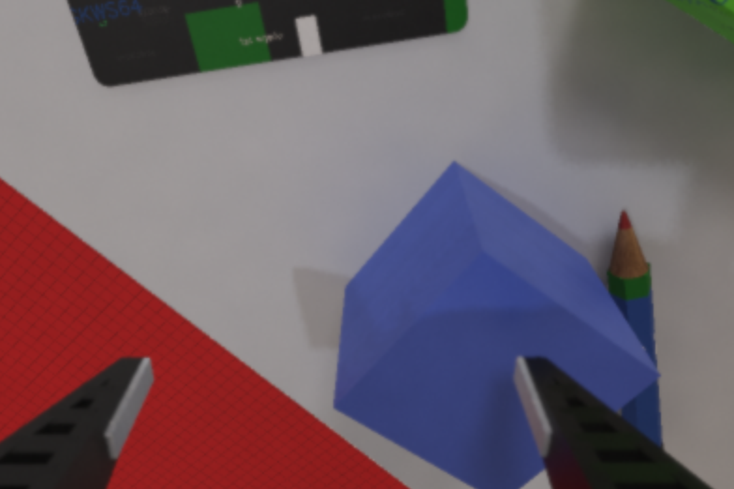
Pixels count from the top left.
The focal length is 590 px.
Does the extended centerline of the gripper come within 0.03 meters of the point at (412, 296)?
Answer:
Yes
Starting from the current fingertip position, how should the arm move in the gripper frame to reach the cube at (470, 330)?
Answer:
Right: 0.025 meters / up: 0.002 meters / forward: 0.008 meters
my fingertips and the pencil at (639, 315): how far apart?
Answer:
About 0.088 meters
is the point at (712, 100) more right than the gripper fingers
Answer:
Yes
Tell me the up/down offset of the point at (266, 225) relative to the end effector's line of sight in the wrist image.
Answer:
Up: 0.001 meters
Is the point at (266, 225) rightward of where the gripper currently is?
Answer:
No
